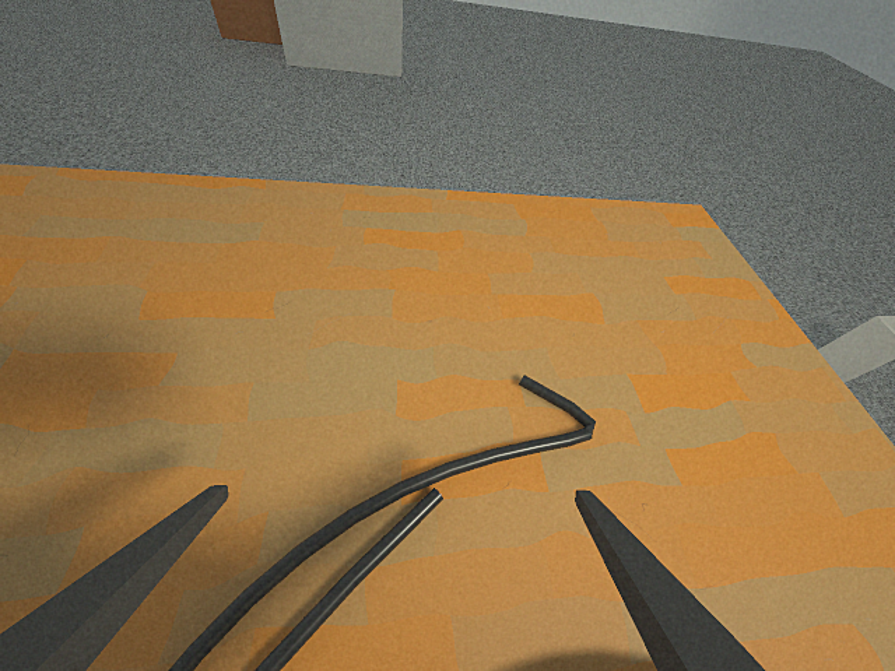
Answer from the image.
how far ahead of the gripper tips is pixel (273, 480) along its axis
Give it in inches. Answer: 1.9
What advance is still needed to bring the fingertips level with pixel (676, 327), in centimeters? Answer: 14.0
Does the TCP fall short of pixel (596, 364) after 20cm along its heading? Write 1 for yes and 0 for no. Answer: 0
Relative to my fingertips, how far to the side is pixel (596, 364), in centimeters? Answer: right by 10.0
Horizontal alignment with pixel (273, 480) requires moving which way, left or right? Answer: left
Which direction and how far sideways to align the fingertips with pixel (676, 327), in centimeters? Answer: right by 16.2
